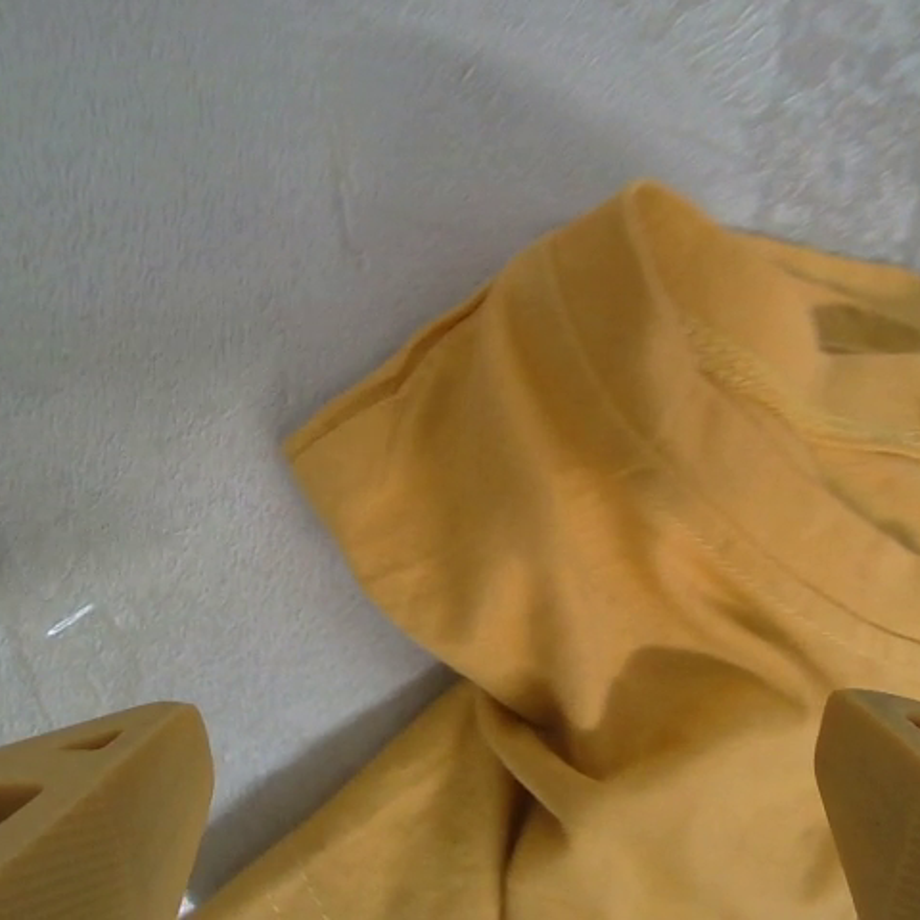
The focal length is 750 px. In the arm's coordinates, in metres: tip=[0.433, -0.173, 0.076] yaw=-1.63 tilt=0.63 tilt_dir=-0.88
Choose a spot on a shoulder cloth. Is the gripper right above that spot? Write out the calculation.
Shoulder cloth: at (662, 575)
Where the gripper would land: (370, 626)
Error right in the image ≈ 0.042 m
Error up in the image ≈ 0.013 m
Image right, in the arm's axes = (cos(yaw), sin(yaw)) = (cos(-1.63), sin(-1.63)) = (-0.059, -0.998)
Image up, in the arm's axes = (-sin(yaw), cos(yaw)) = (0.998, -0.059)
Move = error right * image right + error up * image up = 0.042 * (-0.059, -0.998) + 0.013 * (0.998, -0.059) = (0.010, -0.043) m
New position = tip + move = (0.433, -0.173) + (0.010, -0.043) = (0.443, -0.216) m
Length of the move = sqrt(0.010^2 + (-0.043)^2) = 0.044 m
Lined up (within 0.02 m)? 0.044 >= 0.02, so no
